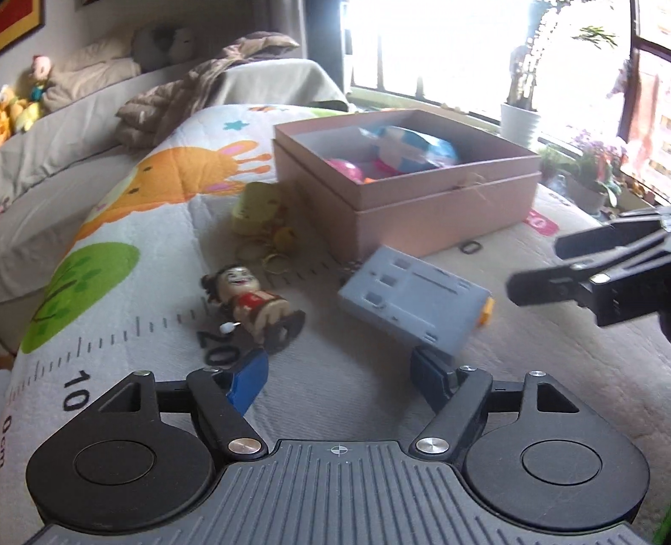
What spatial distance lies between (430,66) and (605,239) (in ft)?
10.198

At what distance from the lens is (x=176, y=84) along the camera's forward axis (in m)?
0.853

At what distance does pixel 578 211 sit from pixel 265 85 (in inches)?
29.32

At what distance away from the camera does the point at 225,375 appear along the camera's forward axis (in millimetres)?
102

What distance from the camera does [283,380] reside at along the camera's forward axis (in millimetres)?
159

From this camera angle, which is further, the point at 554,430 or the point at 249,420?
the point at 249,420

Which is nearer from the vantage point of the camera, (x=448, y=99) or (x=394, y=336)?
(x=394, y=336)

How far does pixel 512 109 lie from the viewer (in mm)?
1535

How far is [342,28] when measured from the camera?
3.733 feet

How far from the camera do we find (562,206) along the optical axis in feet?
0.989

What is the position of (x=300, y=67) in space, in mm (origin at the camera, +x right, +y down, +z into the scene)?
(-95, -546, 719)

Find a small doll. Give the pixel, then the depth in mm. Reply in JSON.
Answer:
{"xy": [252, 300], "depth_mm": 169}

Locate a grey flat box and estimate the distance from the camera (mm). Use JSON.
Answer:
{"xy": [414, 294], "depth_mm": 173}

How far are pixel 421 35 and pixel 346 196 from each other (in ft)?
10.494

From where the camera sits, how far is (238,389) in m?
0.104

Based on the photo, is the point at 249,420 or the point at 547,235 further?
the point at 547,235

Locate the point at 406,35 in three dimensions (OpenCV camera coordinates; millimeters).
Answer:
(707, -2381, 2501)

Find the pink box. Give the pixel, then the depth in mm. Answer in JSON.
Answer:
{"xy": [405, 183], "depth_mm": 188}

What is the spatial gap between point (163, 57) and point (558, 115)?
2297 millimetres

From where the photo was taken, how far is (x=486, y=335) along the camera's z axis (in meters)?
0.174
